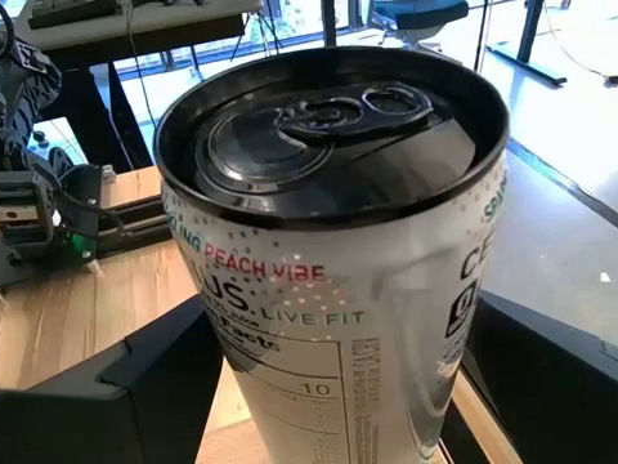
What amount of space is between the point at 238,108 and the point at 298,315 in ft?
0.147

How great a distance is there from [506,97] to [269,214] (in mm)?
2922

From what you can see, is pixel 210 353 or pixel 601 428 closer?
pixel 601 428

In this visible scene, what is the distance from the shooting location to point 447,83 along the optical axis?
0.080 m

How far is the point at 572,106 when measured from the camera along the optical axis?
240.7 cm

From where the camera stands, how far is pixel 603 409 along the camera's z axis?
61 mm

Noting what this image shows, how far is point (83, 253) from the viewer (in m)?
0.477

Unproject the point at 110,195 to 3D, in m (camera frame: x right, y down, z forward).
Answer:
(-0.283, -0.052, 0.600)

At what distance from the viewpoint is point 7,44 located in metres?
0.492

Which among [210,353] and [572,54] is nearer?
[210,353]

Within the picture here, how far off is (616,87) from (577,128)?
25.36 inches

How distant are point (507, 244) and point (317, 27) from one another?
237.6 cm

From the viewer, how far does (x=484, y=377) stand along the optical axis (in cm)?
9.5

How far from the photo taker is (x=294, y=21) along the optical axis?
10.500ft

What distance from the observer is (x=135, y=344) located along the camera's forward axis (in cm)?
7.2

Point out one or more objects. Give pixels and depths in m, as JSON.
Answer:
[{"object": "can", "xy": [336, 245], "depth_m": 0.056}]

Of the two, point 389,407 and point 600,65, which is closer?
point 389,407

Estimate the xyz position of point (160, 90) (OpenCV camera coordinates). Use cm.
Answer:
(-108.9, -103.3, 307.7)
